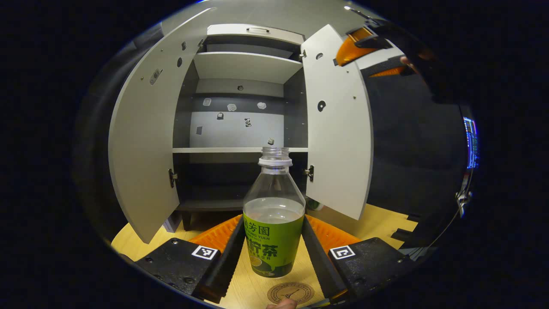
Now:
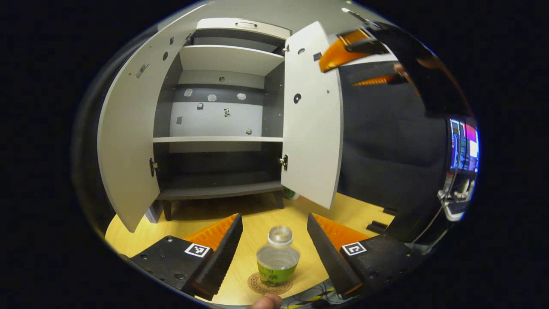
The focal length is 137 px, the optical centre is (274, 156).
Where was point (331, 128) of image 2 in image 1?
[360, 136]
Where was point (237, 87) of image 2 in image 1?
[257, 96]
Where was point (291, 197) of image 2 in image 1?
[315, 208]
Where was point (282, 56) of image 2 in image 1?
[300, 61]
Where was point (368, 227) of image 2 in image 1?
[393, 235]
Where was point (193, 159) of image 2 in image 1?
[214, 170]
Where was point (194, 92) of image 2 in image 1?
[213, 102]
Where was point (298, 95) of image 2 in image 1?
[322, 102]
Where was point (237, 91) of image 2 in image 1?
[257, 100]
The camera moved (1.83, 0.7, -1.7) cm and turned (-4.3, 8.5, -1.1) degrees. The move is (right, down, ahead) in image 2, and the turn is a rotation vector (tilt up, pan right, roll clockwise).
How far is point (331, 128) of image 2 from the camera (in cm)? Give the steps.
Same point in image 1: (360, 136)
Lens distortion: too large to triangulate
Depth ≈ 30.2 cm
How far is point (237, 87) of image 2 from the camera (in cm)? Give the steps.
Same point in image 1: (257, 96)
Lens distortion: too large to triangulate
Depth ≈ 64.8 cm
